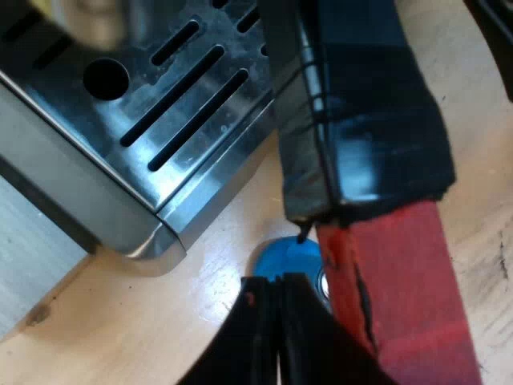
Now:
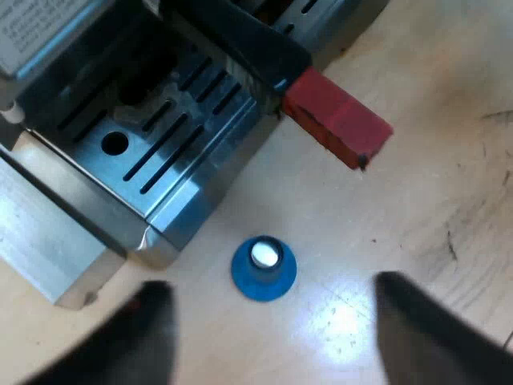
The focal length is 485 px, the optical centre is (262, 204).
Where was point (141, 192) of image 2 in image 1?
[149, 167]
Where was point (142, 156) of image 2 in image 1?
[150, 108]
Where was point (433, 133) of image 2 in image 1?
[493, 117]
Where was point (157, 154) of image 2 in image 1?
[176, 107]
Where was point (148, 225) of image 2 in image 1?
[160, 222]
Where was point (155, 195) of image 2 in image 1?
[171, 175]
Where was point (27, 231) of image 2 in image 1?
out of view
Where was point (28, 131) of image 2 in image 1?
out of view
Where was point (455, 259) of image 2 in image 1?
[506, 277]
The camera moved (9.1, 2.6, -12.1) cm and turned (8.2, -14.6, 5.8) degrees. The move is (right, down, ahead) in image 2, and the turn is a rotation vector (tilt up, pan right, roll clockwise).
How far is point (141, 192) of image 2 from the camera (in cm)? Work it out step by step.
Same point in image 1: (149, 167)
Lens distortion: small
Without the rotation = (149, 167) rotated by (-8.2, 14.6, -5.8) degrees = (275, 242)
Parallax in x = 275 - 141 = 134 px
Pixels from centre = 275 - 262 = 13 px
Depth = (focal length · move right - pixels from centre · move ahead) / parallax = (485 · 9.1 - 13 · (-12.1)) / 134 = (4413.5 - (-157.3)) / 134 = 4570.8 / 134 = 34.1 cm
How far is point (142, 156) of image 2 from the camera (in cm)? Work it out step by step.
Same point in image 1: (150, 108)
Lens distortion: small
Without the rotation = (150, 108) rotated by (-8.2, 14.6, -5.8) degrees = (271, 186)
Parallax in x = 271 - 142 = 129 px
Pixels from centre = 271 - 262 = 9 px
Depth = (focal length · move right - pixels from centre · move ahead) / parallax = (485 · 9.1 - 9 · (-12.1)) / 129 = (4413.5 - (-108.9)) / 129 = 4522.4 / 129 = 35.1 cm
